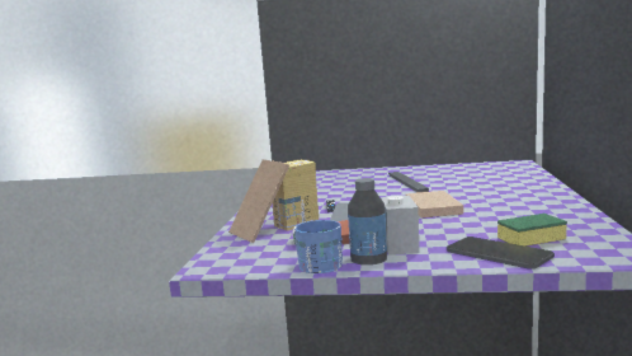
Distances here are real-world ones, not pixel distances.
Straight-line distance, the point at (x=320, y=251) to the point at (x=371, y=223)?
0.088 m.
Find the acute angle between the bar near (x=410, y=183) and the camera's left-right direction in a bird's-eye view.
80°.
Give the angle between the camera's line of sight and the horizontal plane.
11°.
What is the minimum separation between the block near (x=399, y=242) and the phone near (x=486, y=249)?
0.042 m.
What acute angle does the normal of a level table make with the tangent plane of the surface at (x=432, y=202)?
88°.
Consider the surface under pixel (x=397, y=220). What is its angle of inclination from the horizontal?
90°.
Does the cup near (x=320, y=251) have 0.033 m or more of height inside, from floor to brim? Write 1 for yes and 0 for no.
1
